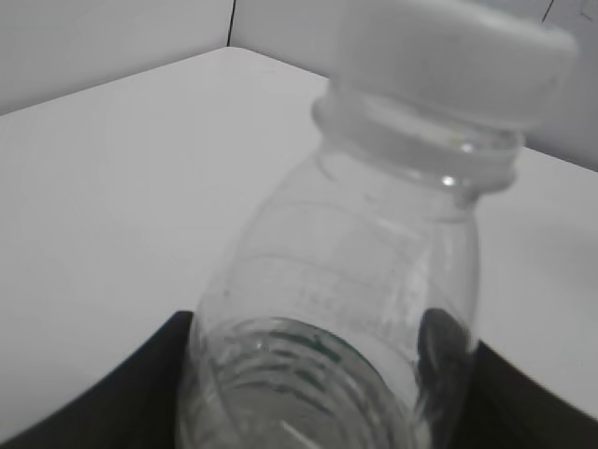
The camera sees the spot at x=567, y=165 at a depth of 0.45 m.
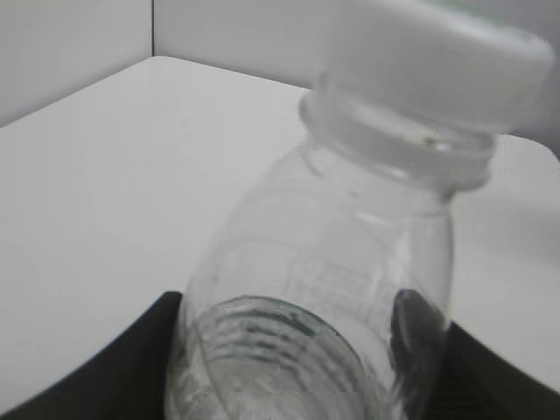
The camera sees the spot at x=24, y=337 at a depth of 0.21 m.
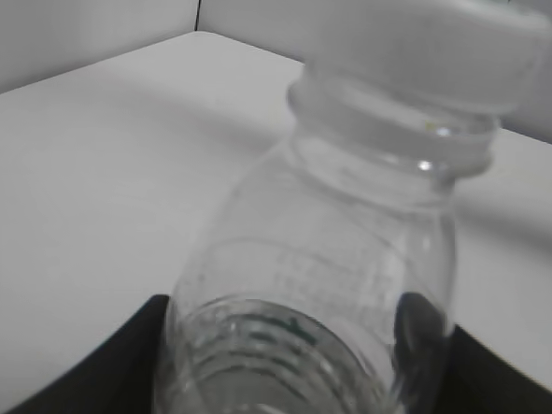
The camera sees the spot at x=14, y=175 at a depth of 0.26 m.
